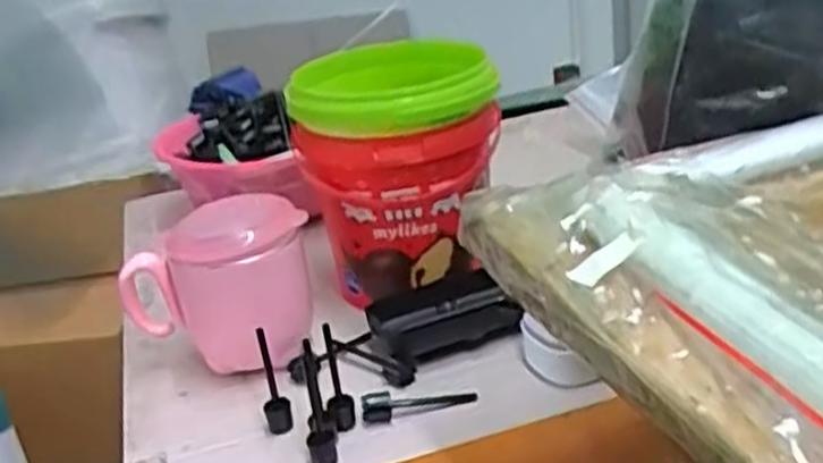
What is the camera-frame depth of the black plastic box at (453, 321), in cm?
54.7
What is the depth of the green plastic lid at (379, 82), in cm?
57.2
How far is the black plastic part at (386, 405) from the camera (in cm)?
48.7
